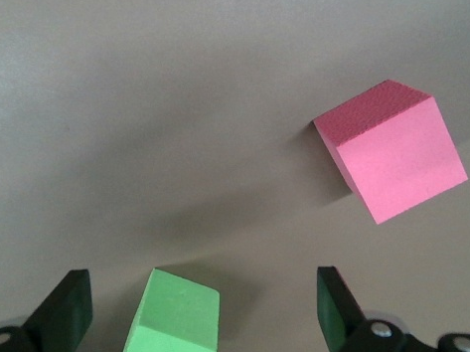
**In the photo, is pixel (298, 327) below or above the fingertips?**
Below.

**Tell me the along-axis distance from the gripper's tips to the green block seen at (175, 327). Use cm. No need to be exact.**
~9 cm.

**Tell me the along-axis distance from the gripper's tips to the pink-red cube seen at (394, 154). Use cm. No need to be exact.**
~6 cm.

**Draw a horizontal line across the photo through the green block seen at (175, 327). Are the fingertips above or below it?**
Above.

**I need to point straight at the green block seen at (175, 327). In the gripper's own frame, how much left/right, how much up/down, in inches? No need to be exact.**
Left 1 in, down 3 in.

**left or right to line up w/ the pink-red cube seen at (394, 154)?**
Right.

